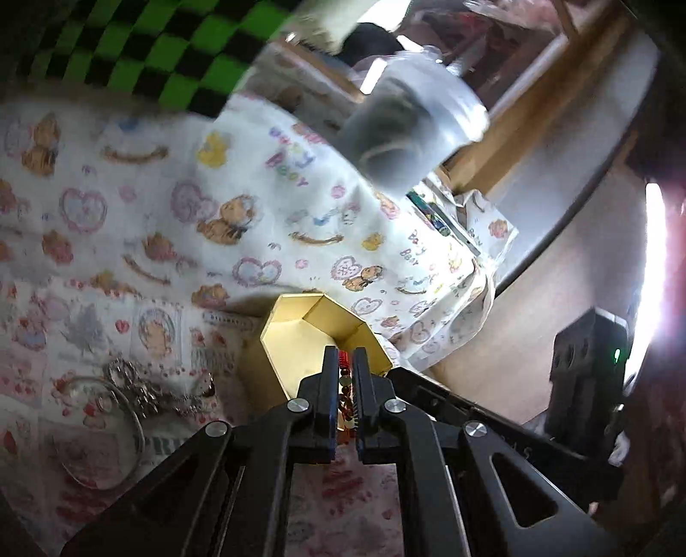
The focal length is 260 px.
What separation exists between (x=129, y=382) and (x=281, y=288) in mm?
134

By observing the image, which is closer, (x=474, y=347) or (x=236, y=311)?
(x=236, y=311)

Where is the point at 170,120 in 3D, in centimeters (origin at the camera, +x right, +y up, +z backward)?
(-7.8, 7.5, -8.3)

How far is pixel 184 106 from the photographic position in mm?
69

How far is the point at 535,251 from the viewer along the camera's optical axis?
33.1 cm

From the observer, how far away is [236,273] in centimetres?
17.3

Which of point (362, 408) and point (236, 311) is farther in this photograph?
point (236, 311)

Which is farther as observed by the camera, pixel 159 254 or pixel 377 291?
pixel 377 291

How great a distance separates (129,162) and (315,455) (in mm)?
149

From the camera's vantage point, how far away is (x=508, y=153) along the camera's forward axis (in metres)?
0.34

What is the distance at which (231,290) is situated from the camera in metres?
0.18

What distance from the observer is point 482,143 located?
34.2cm

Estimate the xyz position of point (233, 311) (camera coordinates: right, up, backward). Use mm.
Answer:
(-88, -21, -203)

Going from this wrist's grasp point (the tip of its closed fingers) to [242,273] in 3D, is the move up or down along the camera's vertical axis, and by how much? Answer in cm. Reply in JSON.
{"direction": "up", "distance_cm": 4.4}

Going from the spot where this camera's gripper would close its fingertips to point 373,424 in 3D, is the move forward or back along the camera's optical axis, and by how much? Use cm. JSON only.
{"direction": "back", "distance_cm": 5.9}

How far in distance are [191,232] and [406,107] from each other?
0.16 m

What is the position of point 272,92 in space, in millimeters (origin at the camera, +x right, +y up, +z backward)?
(-57, 162, -172)

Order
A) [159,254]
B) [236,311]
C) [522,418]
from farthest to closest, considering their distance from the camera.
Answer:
[522,418]
[236,311]
[159,254]

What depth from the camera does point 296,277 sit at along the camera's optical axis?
201 mm

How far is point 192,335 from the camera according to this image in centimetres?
16.5

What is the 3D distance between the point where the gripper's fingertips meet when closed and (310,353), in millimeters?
103

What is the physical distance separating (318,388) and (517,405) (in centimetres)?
38.9

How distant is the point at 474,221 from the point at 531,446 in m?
0.36

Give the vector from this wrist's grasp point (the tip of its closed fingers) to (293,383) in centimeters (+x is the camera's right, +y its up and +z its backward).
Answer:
(-3.7, -4.1, -6.3)

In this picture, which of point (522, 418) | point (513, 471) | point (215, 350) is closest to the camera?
point (513, 471)

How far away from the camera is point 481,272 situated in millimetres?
310

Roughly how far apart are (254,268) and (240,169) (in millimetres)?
75
